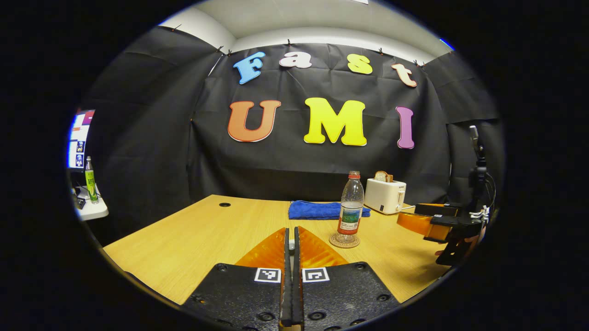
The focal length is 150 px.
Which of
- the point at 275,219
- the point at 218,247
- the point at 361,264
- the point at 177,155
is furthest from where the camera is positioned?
the point at 177,155

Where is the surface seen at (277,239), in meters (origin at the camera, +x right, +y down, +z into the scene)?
(-0.014, 0.073, 0.120)

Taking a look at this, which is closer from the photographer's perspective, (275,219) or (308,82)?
(275,219)

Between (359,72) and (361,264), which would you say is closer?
(361,264)

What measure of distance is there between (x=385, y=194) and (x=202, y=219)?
28.39 inches

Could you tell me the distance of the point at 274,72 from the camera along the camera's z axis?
0.760 meters

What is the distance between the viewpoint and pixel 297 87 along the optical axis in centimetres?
74.2

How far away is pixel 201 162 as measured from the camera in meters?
0.764

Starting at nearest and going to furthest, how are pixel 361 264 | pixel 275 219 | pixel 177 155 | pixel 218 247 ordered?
pixel 361 264, pixel 218 247, pixel 275 219, pixel 177 155

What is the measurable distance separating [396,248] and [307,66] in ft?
3.714

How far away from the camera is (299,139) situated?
0.735 m

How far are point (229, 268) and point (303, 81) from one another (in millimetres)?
956

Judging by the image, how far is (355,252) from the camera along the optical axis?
294 mm

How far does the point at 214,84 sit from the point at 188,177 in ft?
2.391

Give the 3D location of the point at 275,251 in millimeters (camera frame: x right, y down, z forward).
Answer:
(-13, 73, 98)

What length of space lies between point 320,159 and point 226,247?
1.953ft

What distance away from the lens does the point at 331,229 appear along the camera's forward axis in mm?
439

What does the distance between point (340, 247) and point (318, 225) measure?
0.159 m

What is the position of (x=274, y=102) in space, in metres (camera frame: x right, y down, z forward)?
(-0.107, -0.427, 0.752)

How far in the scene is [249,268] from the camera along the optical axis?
0.065 metres

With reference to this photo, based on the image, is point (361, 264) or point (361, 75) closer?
point (361, 264)

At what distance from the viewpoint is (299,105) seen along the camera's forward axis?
74.1 cm

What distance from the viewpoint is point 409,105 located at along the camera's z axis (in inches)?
25.85
